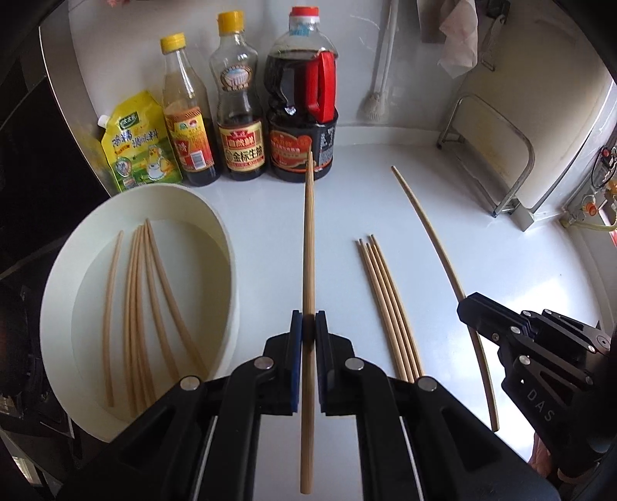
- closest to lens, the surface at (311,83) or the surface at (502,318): surface at (502,318)
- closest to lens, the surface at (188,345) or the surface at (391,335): surface at (188,345)
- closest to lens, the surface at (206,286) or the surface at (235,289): surface at (235,289)
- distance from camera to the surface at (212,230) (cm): 24.9
